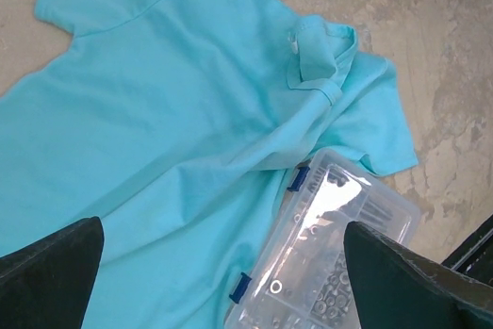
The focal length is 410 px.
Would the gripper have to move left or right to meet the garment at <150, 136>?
Left.

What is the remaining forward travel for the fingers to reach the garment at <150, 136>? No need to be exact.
Looks like 20 cm.

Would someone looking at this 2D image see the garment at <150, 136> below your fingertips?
No.

